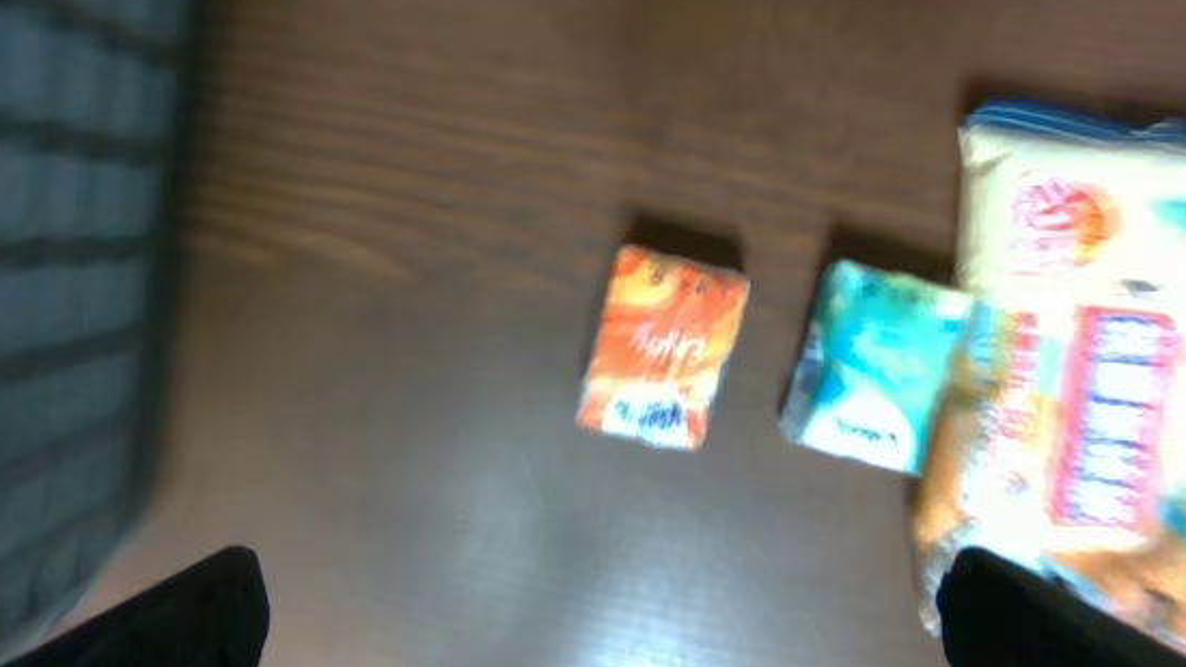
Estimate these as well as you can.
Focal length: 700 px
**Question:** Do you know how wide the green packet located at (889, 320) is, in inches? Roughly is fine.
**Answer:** 2

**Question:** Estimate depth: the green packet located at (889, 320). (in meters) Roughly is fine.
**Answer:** 0.26

